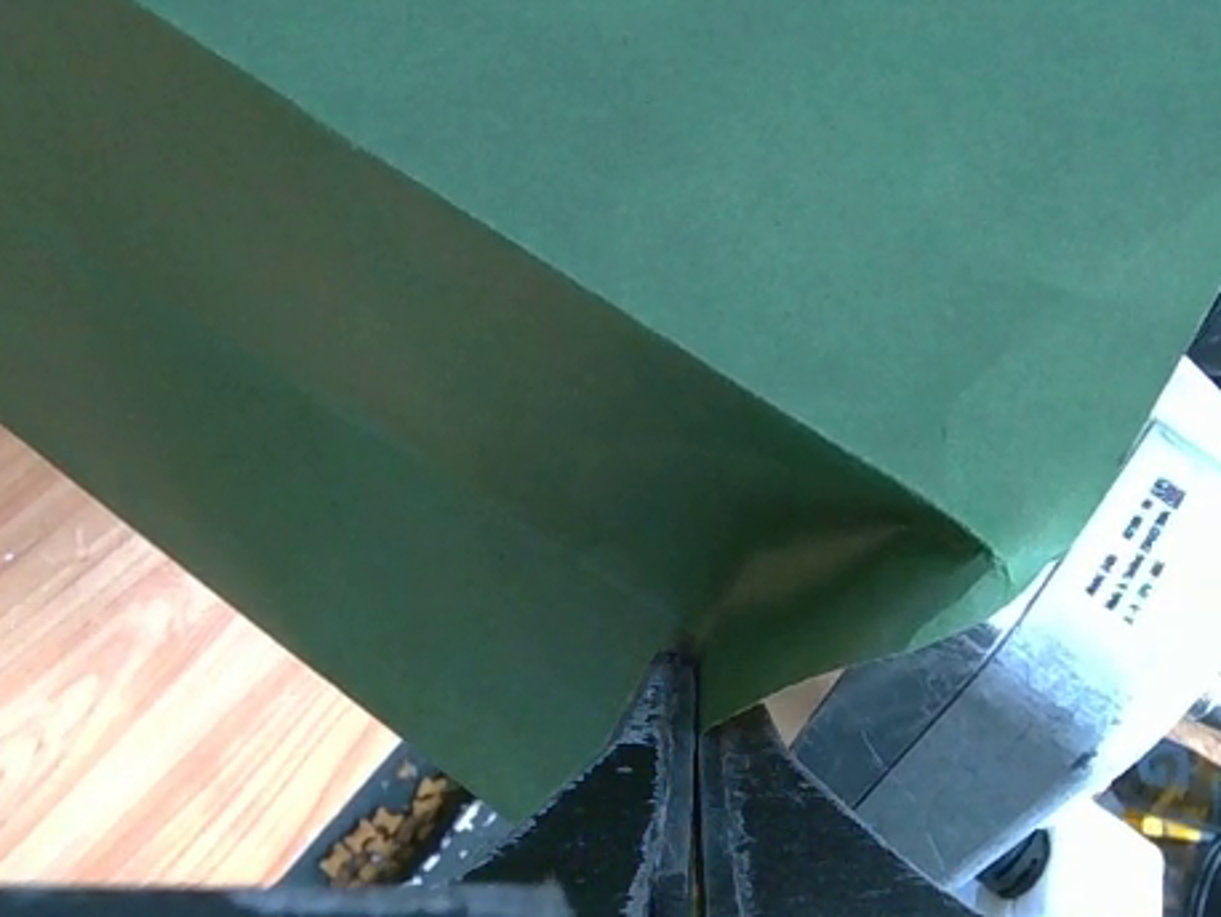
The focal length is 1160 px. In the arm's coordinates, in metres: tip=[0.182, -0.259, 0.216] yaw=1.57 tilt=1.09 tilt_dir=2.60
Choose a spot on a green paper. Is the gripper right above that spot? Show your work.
Green paper: at (582, 257)
Spot straight below the gripper: (126, 579)
Error right in the picture ≈ -0.043 m (measured parallel to the ground, though from here the point appears right of the landing spot)
Error up in the picture ≈ 0.043 m
Picture right, in the arm's axes = (cos(yaw), sin(yaw)) = (cos(1.57), sin(1.57)) = (0.001, 1.000)
Picture up, in the arm's axes = (-sin(yaw), cos(yaw)) = (-1.000, 0.001)
Move = error right × picture right + error up × picture up = -0.043 × (0.001, 1.000) + 0.043 × (-1.000, 0.001) = (-0.043, -0.043) m
Target = tip + move = (0.182, -0.259) + (-0.043, -0.043) = (0.139, -0.302) m
Distance to move = √((-0.043)² + (-0.043)²) = 0.061 m
Lined up (within 0.02 m)? 0.061 ≥ 0.02, so no
